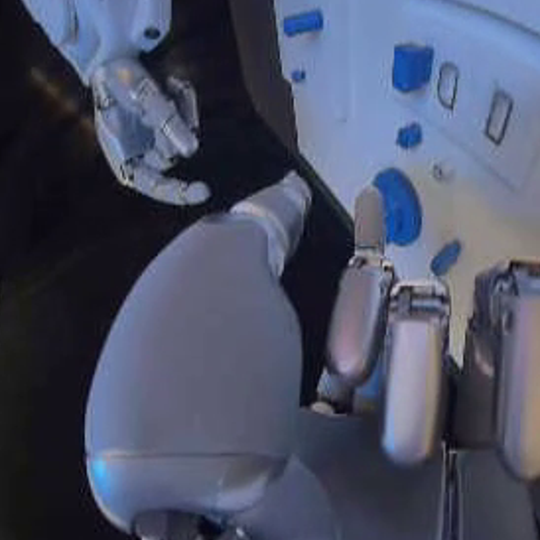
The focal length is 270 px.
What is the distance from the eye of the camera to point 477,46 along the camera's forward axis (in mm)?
92

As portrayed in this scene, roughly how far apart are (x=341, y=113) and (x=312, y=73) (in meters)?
0.057

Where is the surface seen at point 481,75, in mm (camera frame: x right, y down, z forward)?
(113, -84, 98)

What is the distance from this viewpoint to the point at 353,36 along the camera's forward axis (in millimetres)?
186

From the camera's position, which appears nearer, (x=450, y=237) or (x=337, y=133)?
(x=450, y=237)

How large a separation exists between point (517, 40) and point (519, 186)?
0.210 ft

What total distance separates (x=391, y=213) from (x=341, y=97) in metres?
0.111

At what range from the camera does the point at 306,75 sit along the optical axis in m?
0.283

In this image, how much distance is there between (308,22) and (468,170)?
0.578 ft

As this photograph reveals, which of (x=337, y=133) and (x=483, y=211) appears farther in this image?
(x=337, y=133)

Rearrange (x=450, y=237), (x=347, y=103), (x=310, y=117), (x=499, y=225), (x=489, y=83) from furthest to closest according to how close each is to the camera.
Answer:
(x=310, y=117) > (x=347, y=103) > (x=450, y=237) > (x=499, y=225) > (x=489, y=83)

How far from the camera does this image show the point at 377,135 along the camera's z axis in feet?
0.721

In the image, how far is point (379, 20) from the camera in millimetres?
152

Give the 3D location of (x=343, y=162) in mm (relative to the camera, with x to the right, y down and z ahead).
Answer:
(89, -105, 303)

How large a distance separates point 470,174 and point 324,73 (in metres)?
0.180

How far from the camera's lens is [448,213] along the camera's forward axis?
0.171 meters

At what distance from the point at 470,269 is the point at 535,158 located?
92 millimetres

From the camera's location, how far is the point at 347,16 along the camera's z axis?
18.0 centimetres

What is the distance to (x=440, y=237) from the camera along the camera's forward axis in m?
0.189

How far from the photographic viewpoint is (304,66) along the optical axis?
276mm

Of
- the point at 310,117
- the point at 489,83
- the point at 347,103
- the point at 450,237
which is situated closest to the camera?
the point at 489,83

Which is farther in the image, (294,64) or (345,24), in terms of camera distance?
(294,64)

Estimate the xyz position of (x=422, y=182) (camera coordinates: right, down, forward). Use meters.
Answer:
(0.123, -0.057, 0.187)
